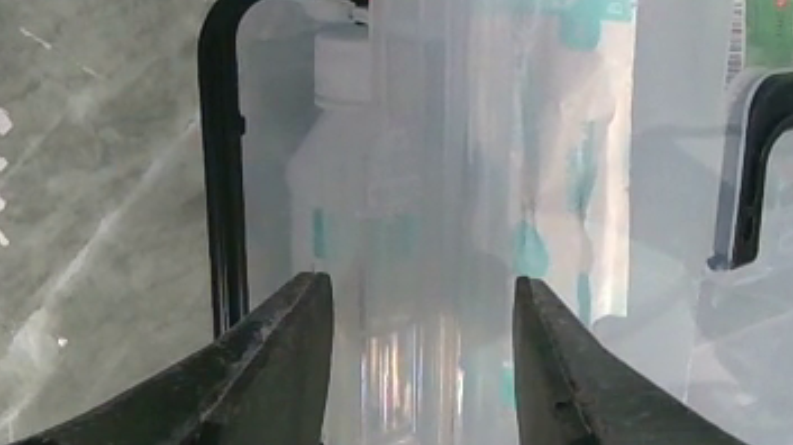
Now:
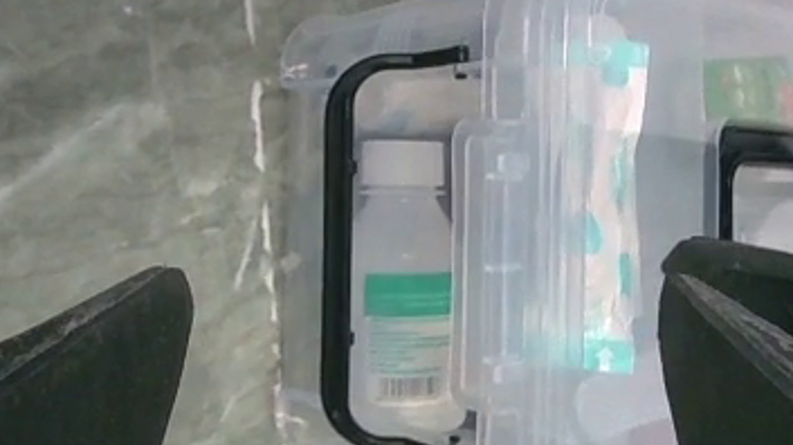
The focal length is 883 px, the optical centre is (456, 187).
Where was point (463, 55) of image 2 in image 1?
moved
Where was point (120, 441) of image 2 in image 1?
on the gripper
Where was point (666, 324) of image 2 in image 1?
on the gripper
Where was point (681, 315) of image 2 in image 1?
on the gripper
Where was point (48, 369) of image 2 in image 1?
on the gripper
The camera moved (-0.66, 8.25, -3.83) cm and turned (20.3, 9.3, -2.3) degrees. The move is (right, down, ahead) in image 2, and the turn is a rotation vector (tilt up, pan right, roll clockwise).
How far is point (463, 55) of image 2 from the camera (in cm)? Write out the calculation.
In image 1: it moved, so can't triangulate
Depth ~ 22.8 cm
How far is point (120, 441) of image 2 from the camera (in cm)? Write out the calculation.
In image 1: it moves with the camera, so can't triangulate
Depth ~ 12.1 cm
